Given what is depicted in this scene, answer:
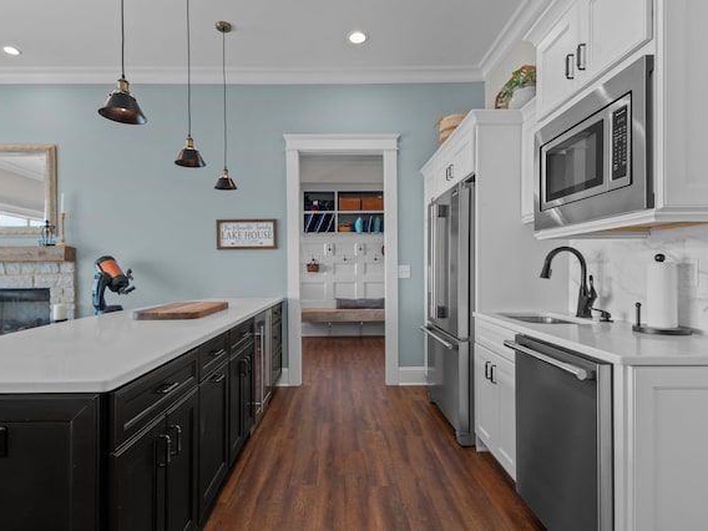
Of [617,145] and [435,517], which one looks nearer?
[617,145]

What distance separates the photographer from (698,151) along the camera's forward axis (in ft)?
4.37

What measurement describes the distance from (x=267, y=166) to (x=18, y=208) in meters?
2.37

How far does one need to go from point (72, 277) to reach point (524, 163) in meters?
3.94

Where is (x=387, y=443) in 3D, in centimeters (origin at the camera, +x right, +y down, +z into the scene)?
(21, 113, 265)

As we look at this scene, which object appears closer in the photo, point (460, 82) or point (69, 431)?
point (69, 431)

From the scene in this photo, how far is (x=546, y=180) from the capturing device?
2.01 m

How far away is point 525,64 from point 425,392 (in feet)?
9.06

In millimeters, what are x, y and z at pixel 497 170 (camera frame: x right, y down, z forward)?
(854, -567, 2501)

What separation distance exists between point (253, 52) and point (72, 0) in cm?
130

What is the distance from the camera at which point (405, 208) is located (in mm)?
3950

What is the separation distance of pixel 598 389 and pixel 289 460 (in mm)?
1736

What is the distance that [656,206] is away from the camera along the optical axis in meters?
1.34

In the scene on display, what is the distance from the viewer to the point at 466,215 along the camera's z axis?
259 centimetres

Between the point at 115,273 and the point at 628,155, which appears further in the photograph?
the point at 115,273

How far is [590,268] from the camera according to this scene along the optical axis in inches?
91.4

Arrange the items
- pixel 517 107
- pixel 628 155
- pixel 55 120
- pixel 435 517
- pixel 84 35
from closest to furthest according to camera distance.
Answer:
1. pixel 628 155
2. pixel 435 517
3. pixel 517 107
4. pixel 84 35
5. pixel 55 120

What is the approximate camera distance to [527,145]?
245 centimetres

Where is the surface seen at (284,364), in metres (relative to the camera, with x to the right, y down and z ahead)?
(-0.65, 0.93, 3.92)

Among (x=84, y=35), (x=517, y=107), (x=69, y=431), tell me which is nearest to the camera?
(x=69, y=431)

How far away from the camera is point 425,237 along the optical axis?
12.6ft

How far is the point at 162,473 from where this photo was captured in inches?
51.0

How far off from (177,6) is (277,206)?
5.59 feet
